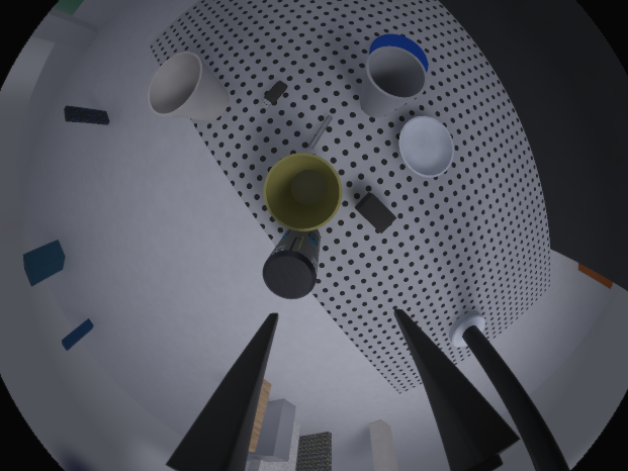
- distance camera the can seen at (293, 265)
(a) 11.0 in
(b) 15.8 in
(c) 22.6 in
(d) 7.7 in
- d
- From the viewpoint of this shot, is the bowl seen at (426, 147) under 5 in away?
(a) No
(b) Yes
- a
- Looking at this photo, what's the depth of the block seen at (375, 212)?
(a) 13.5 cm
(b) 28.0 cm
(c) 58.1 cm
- b
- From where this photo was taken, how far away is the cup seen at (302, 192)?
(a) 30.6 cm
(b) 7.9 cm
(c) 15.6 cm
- a
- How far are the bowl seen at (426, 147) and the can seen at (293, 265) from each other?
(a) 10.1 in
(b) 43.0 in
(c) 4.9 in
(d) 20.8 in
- a
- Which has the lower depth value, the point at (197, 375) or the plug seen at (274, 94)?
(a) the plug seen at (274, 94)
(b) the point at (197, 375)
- a
